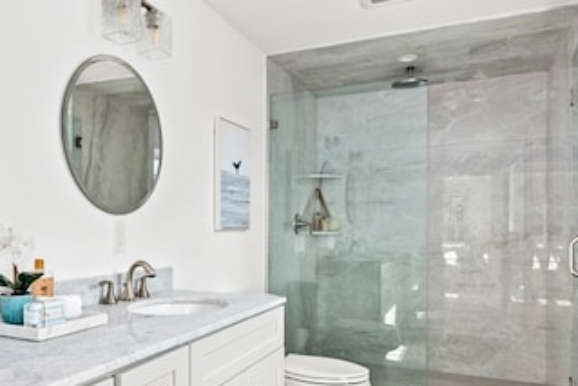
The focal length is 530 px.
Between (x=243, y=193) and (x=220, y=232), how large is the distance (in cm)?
37

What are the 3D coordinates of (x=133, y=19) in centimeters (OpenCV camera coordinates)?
(-59, -64, 194)

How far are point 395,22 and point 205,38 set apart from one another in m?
1.05

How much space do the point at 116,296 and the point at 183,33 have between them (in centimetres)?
132

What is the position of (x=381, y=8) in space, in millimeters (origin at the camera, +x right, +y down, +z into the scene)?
(448, -933, 2853)

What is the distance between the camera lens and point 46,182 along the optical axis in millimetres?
1634

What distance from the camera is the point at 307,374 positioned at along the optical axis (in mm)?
2607

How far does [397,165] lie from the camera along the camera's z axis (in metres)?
3.56

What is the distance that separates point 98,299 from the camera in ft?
5.95

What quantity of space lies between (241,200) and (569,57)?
193 cm

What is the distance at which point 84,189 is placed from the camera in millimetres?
1798

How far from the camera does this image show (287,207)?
354cm

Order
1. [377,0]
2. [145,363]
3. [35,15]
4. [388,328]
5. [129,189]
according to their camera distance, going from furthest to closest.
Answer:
[388,328] → [377,0] → [129,189] → [35,15] → [145,363]

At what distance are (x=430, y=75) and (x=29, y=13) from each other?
9.20 feet

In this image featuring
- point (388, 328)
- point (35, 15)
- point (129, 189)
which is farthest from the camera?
point (388, 328)

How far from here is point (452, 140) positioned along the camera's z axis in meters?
3.90

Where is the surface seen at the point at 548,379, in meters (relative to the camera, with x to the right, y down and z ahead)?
(1.63, 1.21, 3.57)

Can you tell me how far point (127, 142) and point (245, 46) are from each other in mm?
1385

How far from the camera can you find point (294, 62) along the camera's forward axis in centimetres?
357

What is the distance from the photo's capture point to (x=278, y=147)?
3508 mm

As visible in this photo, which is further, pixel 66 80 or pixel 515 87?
pixel 515 87

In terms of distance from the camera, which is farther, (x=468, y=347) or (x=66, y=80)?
(x=468, y=347)

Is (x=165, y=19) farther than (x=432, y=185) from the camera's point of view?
No
